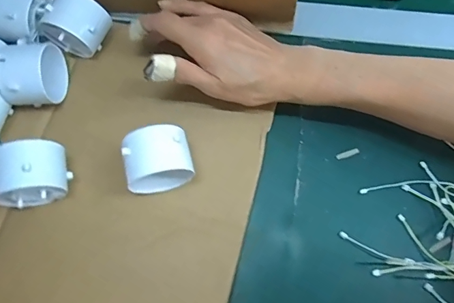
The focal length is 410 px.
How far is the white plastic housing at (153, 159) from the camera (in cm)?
31.3
